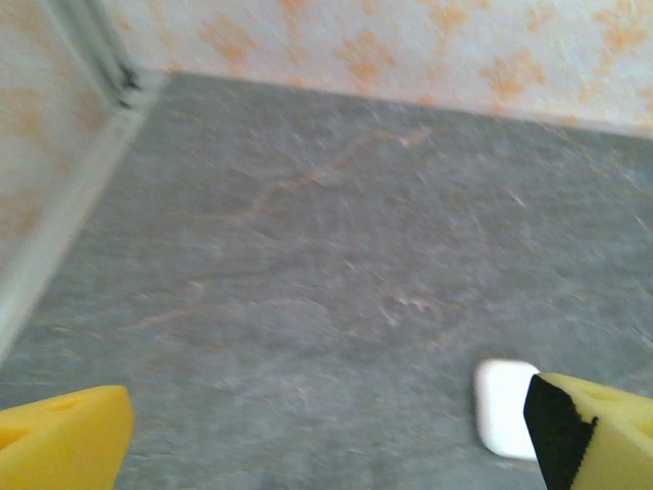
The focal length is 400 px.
How far from the camera would you say point [540, 139] is? Measure in millimetres.
Answer: 387 mm
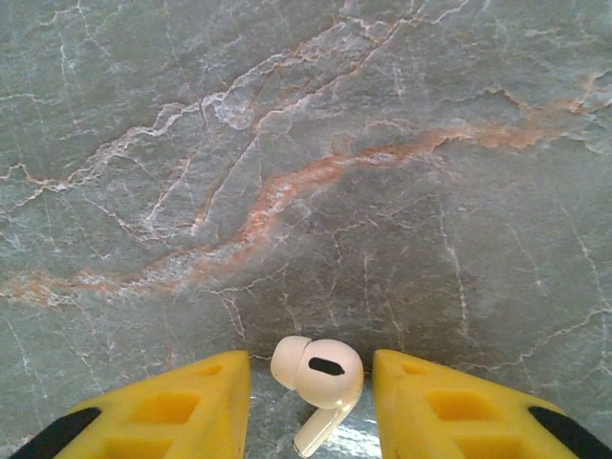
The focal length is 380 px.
How far from the camera would you say point [398, 388] is? Measure in millimetres.
Answer: 71 mm
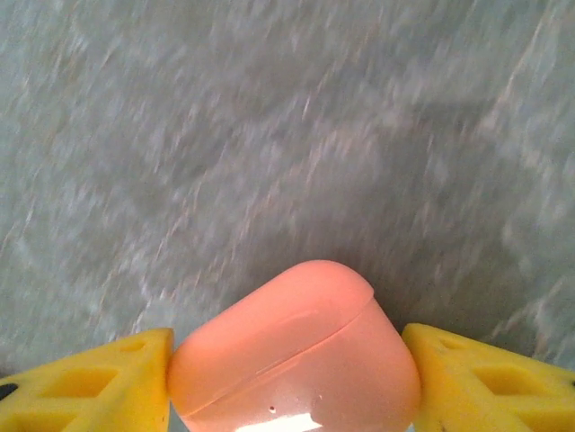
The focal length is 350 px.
How far from the camera would you say point [348, 255] is? Measure in millimetres.
Answer: 93 mm
